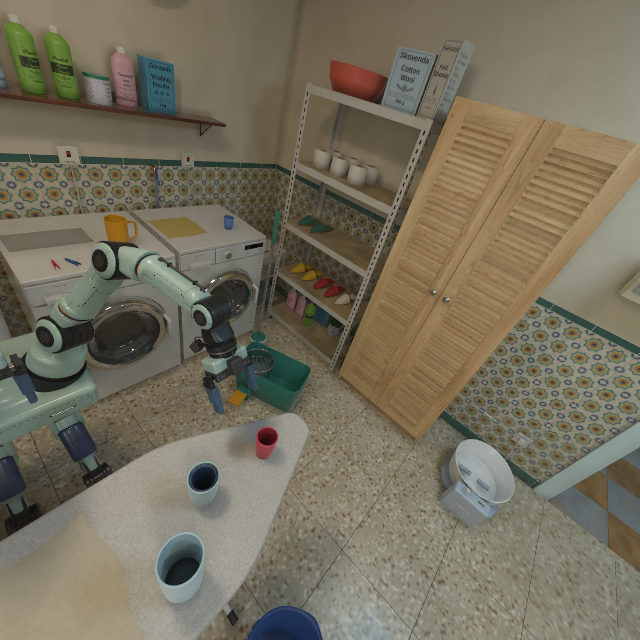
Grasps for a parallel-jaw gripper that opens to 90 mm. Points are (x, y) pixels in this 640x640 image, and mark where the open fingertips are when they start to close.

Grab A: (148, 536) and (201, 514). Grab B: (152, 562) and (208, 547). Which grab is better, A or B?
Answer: B

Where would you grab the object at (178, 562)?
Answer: [[157, 591], [207, 566]]

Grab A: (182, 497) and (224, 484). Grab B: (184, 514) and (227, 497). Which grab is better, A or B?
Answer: A

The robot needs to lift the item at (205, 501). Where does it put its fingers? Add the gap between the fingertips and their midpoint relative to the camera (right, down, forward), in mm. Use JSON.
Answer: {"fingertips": [[181, 486], [223, 479]], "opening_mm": 89, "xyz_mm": [-264, 368, 671]}

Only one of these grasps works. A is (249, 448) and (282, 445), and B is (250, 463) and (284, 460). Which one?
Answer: A

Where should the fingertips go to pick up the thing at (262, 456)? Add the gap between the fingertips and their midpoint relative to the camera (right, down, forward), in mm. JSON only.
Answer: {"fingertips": [[251, 439], [279, 445]], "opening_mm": 77, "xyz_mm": [-144, 326, 790]}

